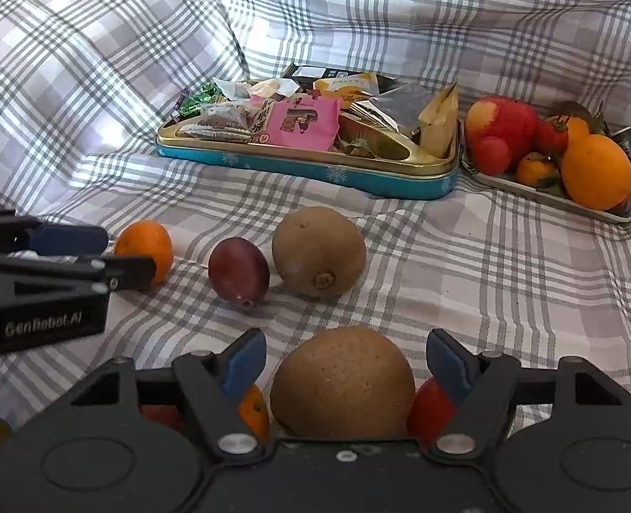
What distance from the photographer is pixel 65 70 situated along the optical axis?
30.5 centimetres

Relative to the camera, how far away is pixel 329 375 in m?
0.130

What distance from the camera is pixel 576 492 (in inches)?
1.45

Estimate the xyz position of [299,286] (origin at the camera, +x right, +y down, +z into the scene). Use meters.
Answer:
(-0.009, 0.017, 0.204)

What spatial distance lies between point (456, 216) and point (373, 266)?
0.087 meters

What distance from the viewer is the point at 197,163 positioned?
0.326m

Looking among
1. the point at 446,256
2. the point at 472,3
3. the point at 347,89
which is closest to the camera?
the point at 446,256

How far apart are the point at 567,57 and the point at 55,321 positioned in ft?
1.610

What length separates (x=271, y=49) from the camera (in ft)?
1.522

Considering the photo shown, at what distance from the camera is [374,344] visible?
0.454ft

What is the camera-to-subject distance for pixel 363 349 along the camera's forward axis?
0.448 ft

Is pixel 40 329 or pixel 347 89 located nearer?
pixel 40 329

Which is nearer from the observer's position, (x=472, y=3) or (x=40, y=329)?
(x=40, y=329)

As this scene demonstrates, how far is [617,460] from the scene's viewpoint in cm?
3.9

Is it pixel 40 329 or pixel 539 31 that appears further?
pixel 539 31

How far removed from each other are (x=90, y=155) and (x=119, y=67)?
4.36 inches

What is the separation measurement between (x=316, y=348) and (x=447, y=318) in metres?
0.098

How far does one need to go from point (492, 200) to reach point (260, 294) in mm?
209

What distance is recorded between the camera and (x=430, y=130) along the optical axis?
0.292 meters

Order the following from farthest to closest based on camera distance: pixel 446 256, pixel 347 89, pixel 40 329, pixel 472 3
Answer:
1. pixel 347 89
2. pixel 472 3
3. pixel 446 256
4. pixel 40 329

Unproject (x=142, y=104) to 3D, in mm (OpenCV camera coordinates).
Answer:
(-208, -176, 381)

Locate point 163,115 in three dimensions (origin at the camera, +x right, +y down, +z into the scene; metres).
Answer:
(-0.186, -0.166, 0.399)

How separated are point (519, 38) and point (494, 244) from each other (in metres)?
0.275
